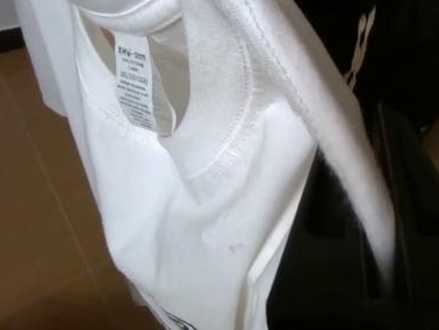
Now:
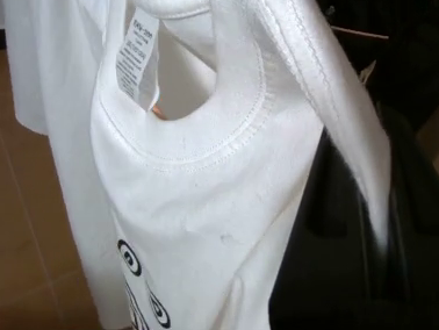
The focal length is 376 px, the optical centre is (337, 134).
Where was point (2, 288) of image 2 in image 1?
[48, 276]
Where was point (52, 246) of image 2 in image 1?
[89, 234]
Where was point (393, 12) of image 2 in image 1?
out of view
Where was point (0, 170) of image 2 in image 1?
[33, 165]
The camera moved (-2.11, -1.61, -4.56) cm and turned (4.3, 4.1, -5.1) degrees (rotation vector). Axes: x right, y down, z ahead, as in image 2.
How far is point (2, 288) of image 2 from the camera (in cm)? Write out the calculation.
Match in image 1: (48, 276)
Lens distortion: too large to triangulate
Depth: about 99.3 cm
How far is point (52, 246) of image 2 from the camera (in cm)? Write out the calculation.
Match in image 1: (89, 234)
Lens distortion: too large to triangulate
Depth: about 110.7 cm
